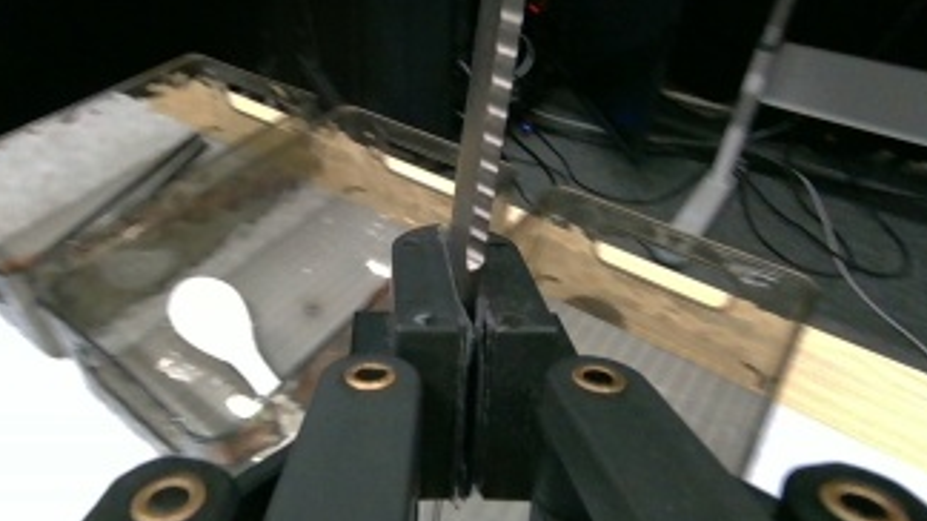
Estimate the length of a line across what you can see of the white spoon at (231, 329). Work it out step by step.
True span ≈ 3.6 cm
Opposite edges: (211, 356), (246, 310)
Apparent span = √((246 - 211)² + (356 - 310)²) = 58 px
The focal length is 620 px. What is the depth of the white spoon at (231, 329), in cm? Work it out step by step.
Distance = focal length × true span / apparent span = 620 × 3.6 / 58 = 38.5 cm
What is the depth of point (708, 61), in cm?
186.7
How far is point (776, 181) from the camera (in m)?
1.623
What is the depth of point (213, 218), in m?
0.417
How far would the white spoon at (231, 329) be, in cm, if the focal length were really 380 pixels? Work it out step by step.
Distance = focal length × true span / apparent span = 380 × 3.6 / 58 = 23.6 cm
